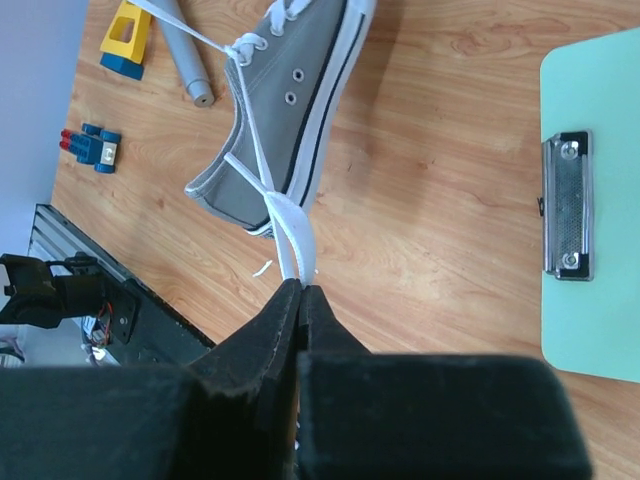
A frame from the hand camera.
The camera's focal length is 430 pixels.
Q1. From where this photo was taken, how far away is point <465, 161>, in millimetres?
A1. That's 330 millimetres.

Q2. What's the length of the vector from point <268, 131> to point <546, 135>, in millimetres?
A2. 191 millimetres or so.

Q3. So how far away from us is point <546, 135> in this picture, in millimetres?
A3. About 295 millimetres from the camera.

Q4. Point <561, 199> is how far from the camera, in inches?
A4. About 11 inches.

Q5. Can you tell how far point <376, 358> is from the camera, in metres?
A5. Somewhere near 0.03 metres.

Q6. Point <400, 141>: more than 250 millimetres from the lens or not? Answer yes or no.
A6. Yes

